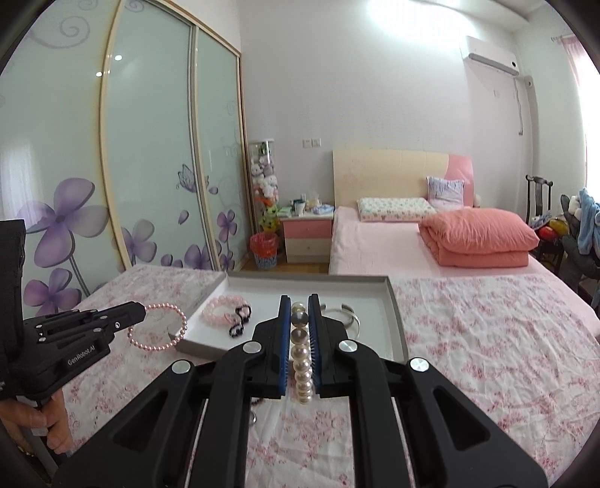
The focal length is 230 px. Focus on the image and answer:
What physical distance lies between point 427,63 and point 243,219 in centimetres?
256.2

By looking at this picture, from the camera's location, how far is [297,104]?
6.493 ft

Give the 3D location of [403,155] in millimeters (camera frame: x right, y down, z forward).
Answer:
(984, -834, 1928)

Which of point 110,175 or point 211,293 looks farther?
point 110,175

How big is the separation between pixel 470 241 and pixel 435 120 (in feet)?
5.147

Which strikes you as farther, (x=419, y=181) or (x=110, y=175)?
(x=419, y=181)

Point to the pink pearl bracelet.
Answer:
(158, 327)

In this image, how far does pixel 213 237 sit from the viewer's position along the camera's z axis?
1.699m

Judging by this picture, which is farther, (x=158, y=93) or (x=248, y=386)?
(x=158, y=93)

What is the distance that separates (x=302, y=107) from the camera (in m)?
1.987

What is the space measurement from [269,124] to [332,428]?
7.840 ft

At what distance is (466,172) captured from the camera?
5.955ft

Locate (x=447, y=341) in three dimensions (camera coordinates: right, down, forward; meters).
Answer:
(0.215, 0.142, 0.266)

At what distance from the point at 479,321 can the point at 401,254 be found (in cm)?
98.4

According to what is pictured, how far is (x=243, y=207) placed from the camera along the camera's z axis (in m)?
2.249

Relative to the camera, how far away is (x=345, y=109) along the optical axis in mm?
1927

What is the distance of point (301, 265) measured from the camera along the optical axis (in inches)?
83.55

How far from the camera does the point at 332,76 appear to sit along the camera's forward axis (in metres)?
1.815
